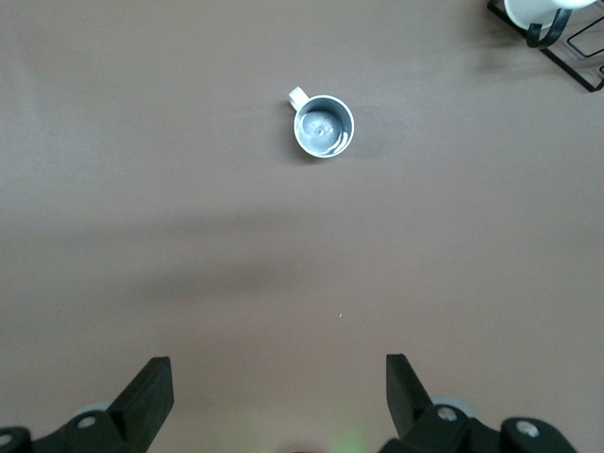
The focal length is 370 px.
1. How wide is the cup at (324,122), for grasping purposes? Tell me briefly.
Somewhere near 3.5 inches.
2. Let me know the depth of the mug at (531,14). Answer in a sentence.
It's about 19.0 inches away.
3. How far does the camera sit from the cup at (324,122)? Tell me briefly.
Maybe 22.6 inches.
